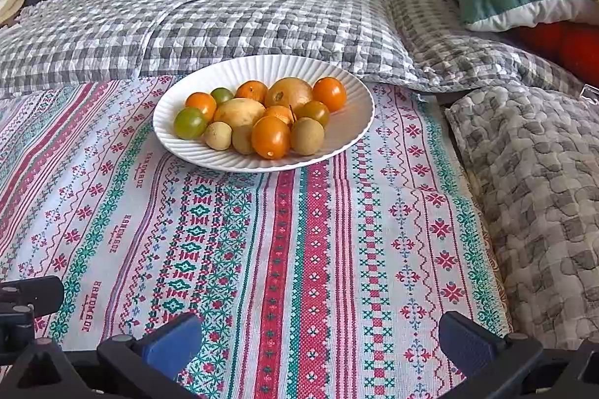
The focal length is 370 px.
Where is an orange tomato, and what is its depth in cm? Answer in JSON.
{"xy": [269, 132], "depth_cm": 28.1}
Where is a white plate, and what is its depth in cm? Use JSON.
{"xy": [346, 127], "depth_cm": 32.2}
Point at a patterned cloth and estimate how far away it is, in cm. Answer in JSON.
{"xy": [589, 260], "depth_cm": 21.1}
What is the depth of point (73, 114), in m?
0.38
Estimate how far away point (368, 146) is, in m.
0.35
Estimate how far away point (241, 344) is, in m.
0.22
